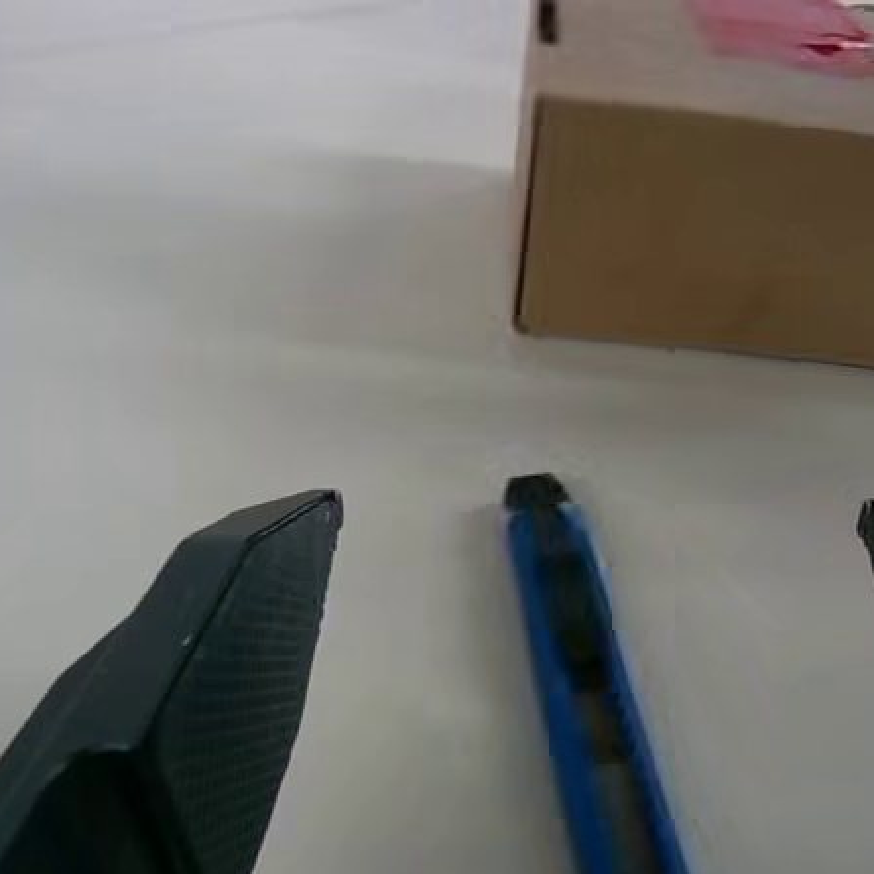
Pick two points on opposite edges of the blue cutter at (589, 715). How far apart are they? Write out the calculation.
Real span ≈ 1.5 cm
Endpoints: (545, 727), (637, 704)
Span in the image = √((637 − 545)² + (727 − 704)²) = 95 px
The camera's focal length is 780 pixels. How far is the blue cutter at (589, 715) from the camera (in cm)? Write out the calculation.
Distance from the camera = focal length × real span ÷ span in the image = 780 × 1.5 ÷ 95 = 12.3 cm
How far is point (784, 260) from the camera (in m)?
0.171
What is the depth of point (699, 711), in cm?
12.4
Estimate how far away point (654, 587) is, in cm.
13.9
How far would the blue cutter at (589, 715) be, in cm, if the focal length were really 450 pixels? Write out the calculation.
Distance from the camera = focal length × real span ÷ span in the image = 450 × 1.5 ÷ 95 = 7.1 cm
